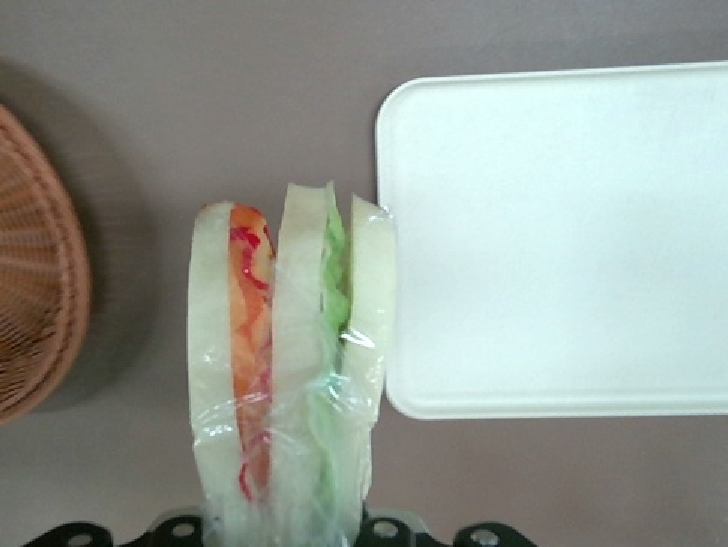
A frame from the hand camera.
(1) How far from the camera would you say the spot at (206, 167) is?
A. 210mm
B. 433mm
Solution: B. 433mm
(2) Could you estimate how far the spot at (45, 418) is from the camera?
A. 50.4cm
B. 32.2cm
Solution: A. 50.4cm
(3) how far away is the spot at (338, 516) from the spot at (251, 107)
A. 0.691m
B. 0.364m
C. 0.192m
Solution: B. 0.364m
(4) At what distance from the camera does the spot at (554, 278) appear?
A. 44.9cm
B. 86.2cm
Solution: A. 44.9cm
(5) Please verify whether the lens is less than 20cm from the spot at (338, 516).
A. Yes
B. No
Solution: A. Yes
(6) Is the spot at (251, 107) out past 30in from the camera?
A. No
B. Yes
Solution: A. No
